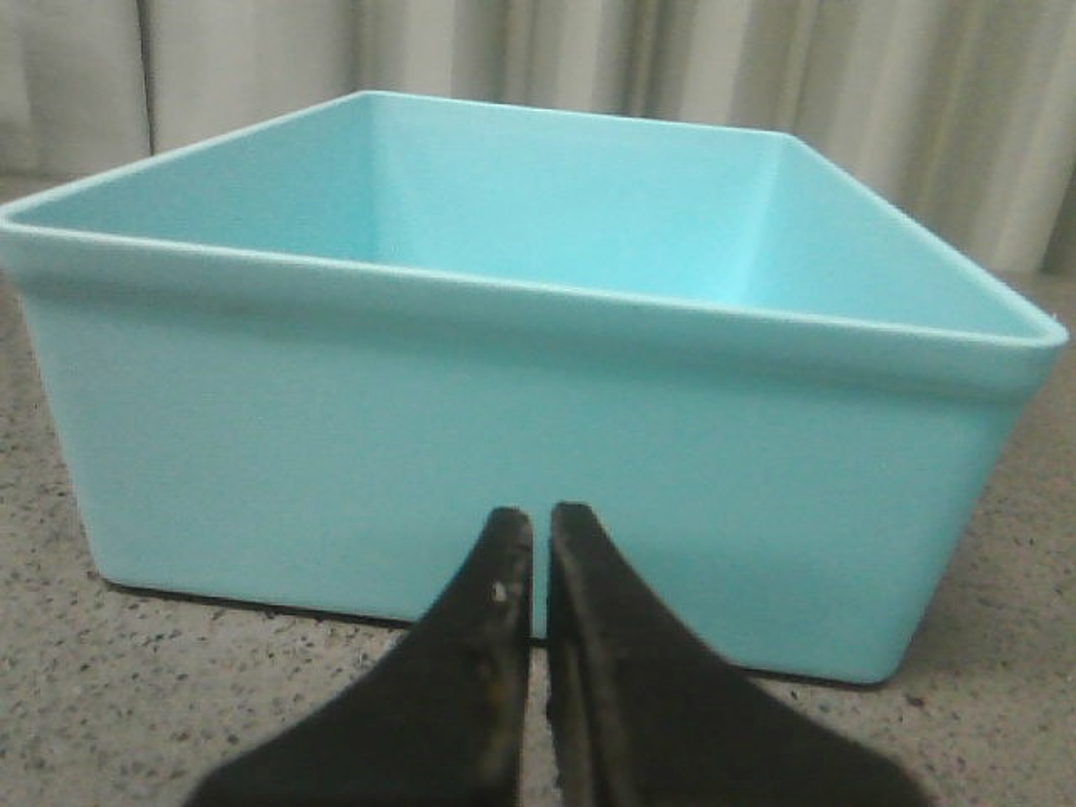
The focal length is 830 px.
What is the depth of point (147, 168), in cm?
24.3
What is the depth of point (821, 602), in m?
0.20
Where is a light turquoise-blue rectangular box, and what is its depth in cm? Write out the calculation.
Location: (353, 323)
Edge pixels: (24, 302), (1008, 432)
Apparent size = sqrt((1008 - 24)**2 + (432 - 302)**2) = 993 px
Real size ~ 21.6 cm
Depth = focal length * real size / apparent size = 830 * 21.6 / 993 = 18.1 cm
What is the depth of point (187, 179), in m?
0.26
